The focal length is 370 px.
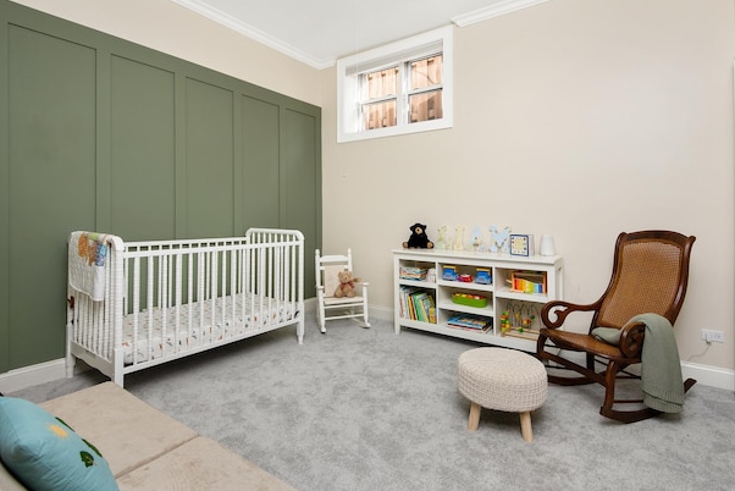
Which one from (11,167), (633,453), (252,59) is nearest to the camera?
(633,453)

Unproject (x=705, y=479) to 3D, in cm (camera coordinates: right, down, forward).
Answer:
(138, 95, 154)

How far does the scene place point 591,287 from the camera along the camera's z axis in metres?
2.82

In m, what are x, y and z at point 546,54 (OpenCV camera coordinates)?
(1.42, -1.52, 2.95)

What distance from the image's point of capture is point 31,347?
7.75ft

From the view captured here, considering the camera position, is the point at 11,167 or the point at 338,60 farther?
the point at 338,60

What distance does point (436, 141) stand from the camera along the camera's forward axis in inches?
139

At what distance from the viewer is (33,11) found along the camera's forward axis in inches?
89.8

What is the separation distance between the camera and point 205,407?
2109 millimetres

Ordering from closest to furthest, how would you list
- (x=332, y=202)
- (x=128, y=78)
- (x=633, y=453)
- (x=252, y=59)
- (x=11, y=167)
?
(x=633, y=453) → (x=11, y=167) → (x=128, y=78) → (x=252, y=59) → (x=332, y=202)

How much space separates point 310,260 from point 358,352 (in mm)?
1577

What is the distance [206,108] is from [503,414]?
3244 mm

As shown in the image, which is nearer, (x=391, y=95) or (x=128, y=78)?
(x=128, y=78)

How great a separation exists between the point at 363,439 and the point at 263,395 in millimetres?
749

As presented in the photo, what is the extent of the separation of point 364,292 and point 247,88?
2255mm

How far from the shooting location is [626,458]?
1673 millimetres

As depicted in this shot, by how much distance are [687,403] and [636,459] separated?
844 mm

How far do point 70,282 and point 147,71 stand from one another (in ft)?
5.40

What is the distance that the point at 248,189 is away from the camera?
3.62m

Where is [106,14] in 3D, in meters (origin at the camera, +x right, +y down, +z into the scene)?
(-1.84, -1.64, 2.61)

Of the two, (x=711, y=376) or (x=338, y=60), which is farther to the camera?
(x=338, y=60)

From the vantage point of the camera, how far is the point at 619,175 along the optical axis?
8.78 ft

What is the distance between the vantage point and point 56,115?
94.7 inches
